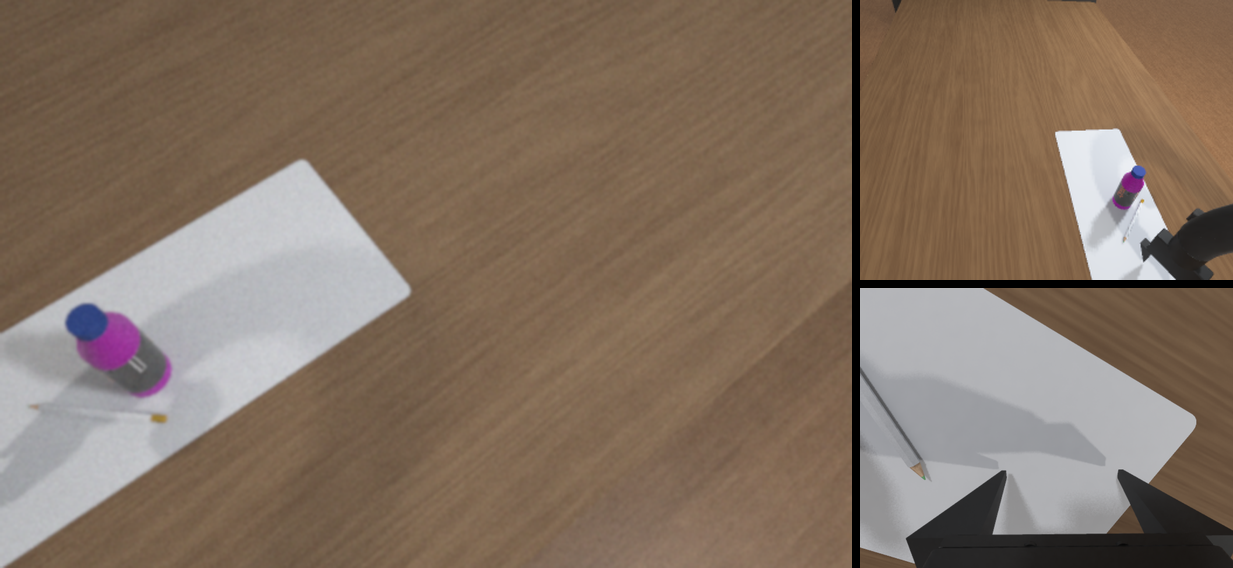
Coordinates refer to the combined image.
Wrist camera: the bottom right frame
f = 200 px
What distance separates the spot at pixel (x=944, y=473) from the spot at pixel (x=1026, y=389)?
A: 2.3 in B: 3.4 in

B

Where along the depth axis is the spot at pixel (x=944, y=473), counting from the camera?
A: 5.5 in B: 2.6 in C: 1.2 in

A

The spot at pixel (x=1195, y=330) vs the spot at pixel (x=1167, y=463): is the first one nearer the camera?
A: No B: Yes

B

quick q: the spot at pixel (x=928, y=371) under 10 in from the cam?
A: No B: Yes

B

